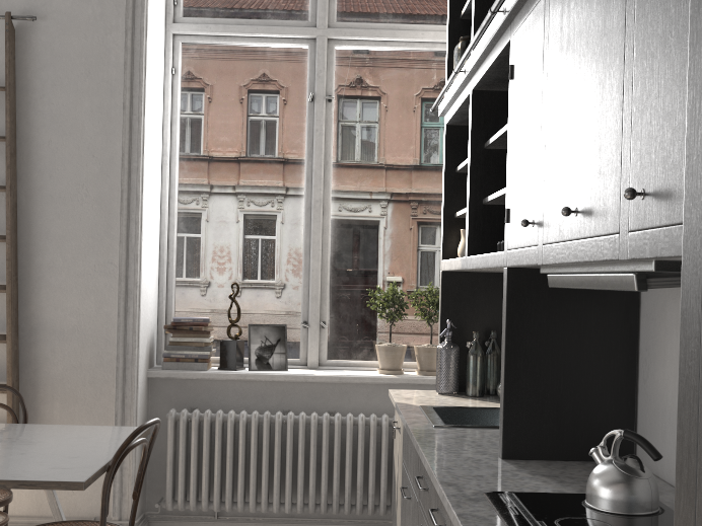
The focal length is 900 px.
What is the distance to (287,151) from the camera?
520 cm

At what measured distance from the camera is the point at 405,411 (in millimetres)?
3618

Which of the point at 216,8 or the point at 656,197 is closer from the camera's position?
the point at 656,197

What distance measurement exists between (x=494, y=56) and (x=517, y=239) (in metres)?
0.79

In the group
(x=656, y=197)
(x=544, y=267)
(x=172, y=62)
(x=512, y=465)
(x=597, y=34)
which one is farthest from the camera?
(x=172, y=62)

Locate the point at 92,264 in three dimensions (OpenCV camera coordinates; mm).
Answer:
(-1339, 6, 4655)

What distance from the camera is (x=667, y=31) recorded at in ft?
4.78

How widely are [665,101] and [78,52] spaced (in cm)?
384

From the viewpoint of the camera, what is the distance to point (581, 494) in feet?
7.40

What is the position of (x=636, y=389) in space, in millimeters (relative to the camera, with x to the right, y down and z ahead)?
(868, 386, 2735)

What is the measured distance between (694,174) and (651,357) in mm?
1906

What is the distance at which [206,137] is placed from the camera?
17.0 ft

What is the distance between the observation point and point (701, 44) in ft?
2.70

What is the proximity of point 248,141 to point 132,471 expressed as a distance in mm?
1946

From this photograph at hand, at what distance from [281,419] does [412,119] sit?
73.6 inches

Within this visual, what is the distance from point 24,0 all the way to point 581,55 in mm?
3600

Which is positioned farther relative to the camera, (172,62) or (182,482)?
(172,62)

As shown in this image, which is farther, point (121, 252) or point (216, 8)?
point (216, 8)

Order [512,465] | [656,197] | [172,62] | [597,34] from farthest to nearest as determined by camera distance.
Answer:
1. [172,62]
2. [512,465]
3. [597,34]
4. [656,197]

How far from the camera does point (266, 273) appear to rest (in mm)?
5184

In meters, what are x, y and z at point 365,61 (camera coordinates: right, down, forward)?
(0.08, -1.16, 5.22)

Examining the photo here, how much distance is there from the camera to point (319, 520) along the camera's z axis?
16.2ft

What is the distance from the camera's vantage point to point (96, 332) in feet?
15.3
